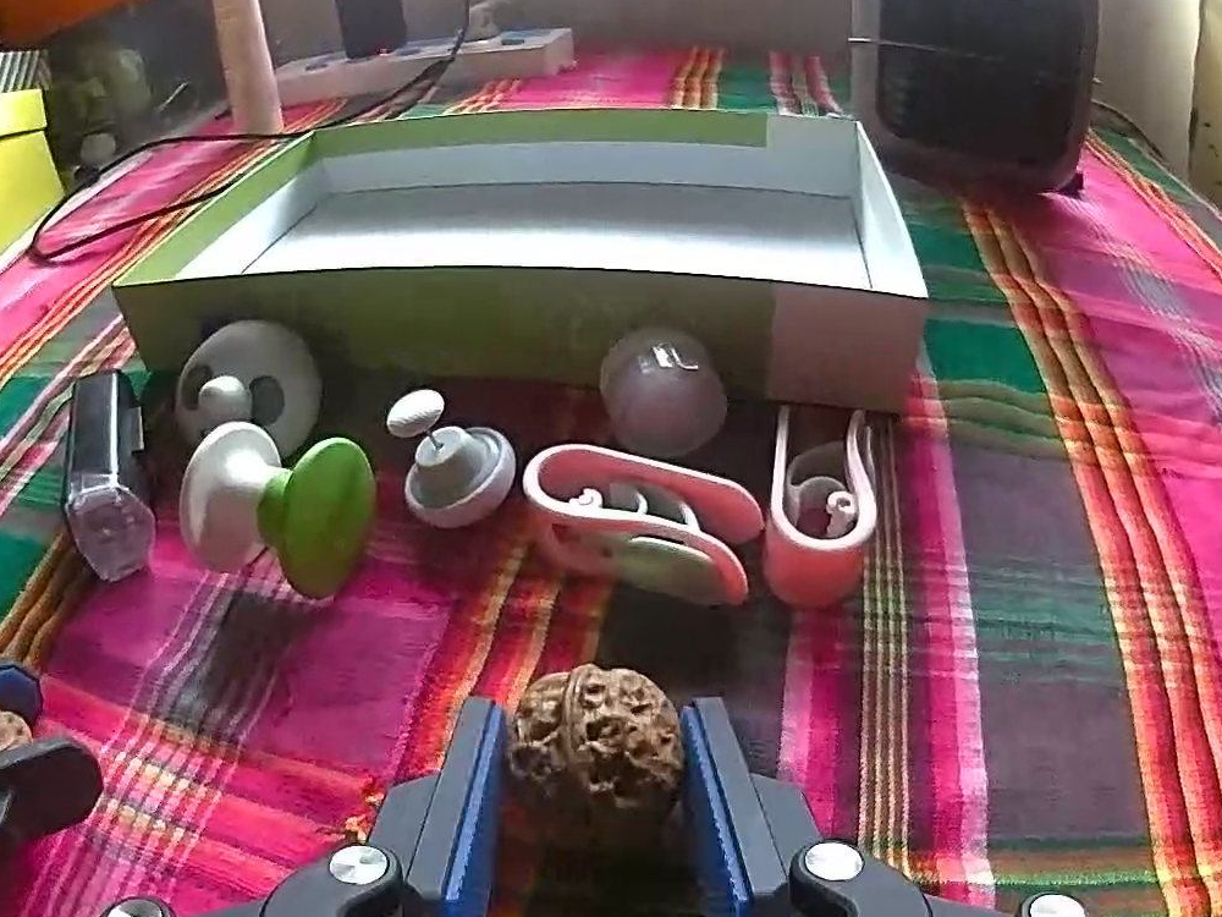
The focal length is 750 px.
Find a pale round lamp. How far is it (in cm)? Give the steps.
Position in the image: (665, 391)
Opposite edges: (603, 407), (719, 378)
Span in pixels = √((719 − 603)² + (407 − 378)²) = 120 px
Physical span ≈ 2.7 cm
Depth = focal length × physical span / span in pixels = 750 × 2.7 / 120 = 16.9 cm
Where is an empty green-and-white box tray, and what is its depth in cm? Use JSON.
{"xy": [469, 300], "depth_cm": 18.4}
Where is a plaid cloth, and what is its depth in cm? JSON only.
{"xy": [1141, 569], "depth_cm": 14.2}
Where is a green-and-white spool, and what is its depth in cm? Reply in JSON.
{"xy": [286, 501], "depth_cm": 13.8}
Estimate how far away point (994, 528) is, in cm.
15.5
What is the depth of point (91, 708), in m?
0.139
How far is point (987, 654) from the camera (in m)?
0.134
